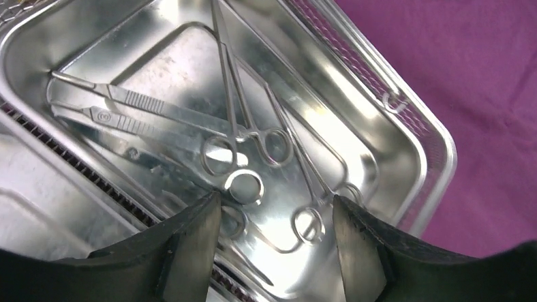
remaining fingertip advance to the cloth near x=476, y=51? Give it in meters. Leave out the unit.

0.242

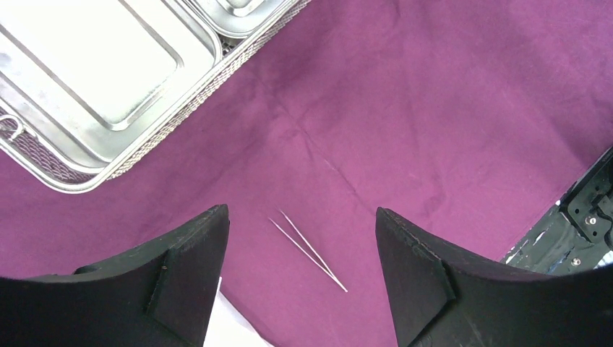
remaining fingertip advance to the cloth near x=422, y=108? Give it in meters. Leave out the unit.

0.197

